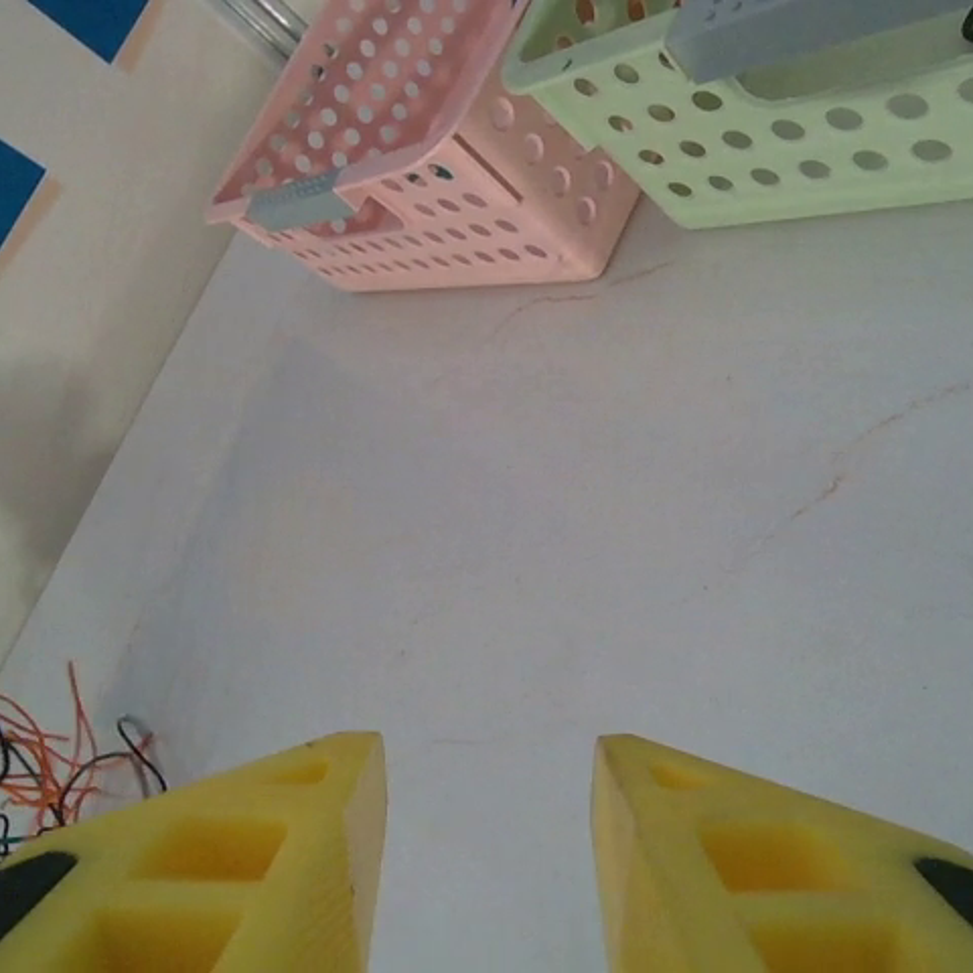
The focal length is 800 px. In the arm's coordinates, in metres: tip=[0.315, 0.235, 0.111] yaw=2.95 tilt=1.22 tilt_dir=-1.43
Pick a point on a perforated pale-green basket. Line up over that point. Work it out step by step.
Perforated pale-green basket: at (909, 116)
Going straight down, the gripper lands at: (827, 885)
Gap right in the image ≈ 0.071 m
Gap up in the image ≈ 0.138 m
Image right, in the arm's axes = (cos(yaw), sin(yaw)) = (cos(2.95), sin(2.95)) = (-0.982, 0.190)
Image up, in the arm's axes = (-sin(yaw), cos(yaw)) = (-0.190, -0.982)
Move = gap right × image right + gap up × image up = 0.071 × (-0.982, 0.190) + 0.138 × (-0.190, -0.982) = (-0.096, -0.122) m
Goal = tip + move = (0.315, 0.235) + (-0.096, -0.122) = (0.219, 0.113) m
Distance to move = √((-0.096)² + (-0.122)²) = 0.155 m
Lined up already (within 0.02 m)? 0.155 ≥ 0.02, so no
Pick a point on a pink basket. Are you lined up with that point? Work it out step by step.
Pink basket: at (390, 163)
Going straight down, the gripper lands at: (827, 885)
Gap right in the image ≈ -0.053 m
Gap up in the image ≈ 0.200 m
Image right, in the arm's axes = (cos(yaw), sin(yaw)) = (cos(2.95), sin(2.95)) = (-0.982, 0.190)
Image up, in the arm's axes = (-sin(yaw), cos(yaw)) = (-0.190, -0.982)
Move = gap right × image right + gap up × image up = -0.053 × (-0.982, 0.190) + 0.200 × (-0.190, -0.982) = (0.014, -0.206) m
Goal = tip + move = (0.315, 0.235) + (0.014, -0.206) = (0.329, 0.029) m
Distance to move = √(0.014² + (-0.206)²) = 0.206 m
Lined up (within 0.02 m)? 0.206 ≥ 0.02, so no
